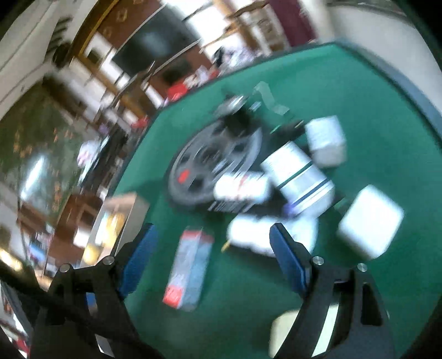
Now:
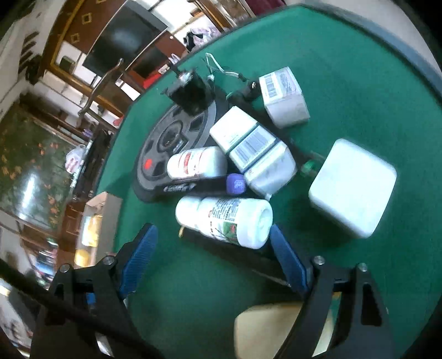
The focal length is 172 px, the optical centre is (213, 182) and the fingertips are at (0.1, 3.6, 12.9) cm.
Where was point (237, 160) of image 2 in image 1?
[289, 193]
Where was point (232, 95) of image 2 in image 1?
[278, 129]
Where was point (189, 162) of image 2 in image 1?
[242, 188]
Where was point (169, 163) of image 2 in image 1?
[218, 184]
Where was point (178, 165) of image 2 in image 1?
[231, 189]
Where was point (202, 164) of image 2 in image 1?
[256, 191]
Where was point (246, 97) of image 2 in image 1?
[291, 134]
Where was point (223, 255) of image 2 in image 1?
[267, 266]
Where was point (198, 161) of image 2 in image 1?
[253, 187]
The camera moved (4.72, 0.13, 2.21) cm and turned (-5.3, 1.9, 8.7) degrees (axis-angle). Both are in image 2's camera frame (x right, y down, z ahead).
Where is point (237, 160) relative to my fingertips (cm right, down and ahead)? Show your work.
In image 1: (289, 193)
Lens distortion: too large to triangulate
Depth ≈ 12.3 cm
Right of the camera = (x − centre x) × depth / focal length = (237 − 213) × 12.3 / 172 = 1.7 cm
Down from the camera = (y − centre y) × depth / focal length = (160 − 182) × 12.3 / 172 = -1.6 cm
Offset = (right, down, depth) − fingertips = (1.7, -1.6, 12.3) − (0.1, 3.6, 12.9) = (1.6, -5.2, -0.6) cm
Would closing now pinch that exact spot? no
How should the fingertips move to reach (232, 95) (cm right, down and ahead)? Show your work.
In image 1: (278, 129)
Lens distortion: too large to triangulate
Depth ≈ 19.6 cm
Right of the camera ≈ 2.4 cm
Down from the camera ≈ -11.0 cm
Offset = (right, down, depth) − fingertips = (2.4, -11.0, 19.6) − (0.1, 3.6, 12.9) = (2.3, -14.6, 6.7) cm
Would closing now pinch that exact spot? no
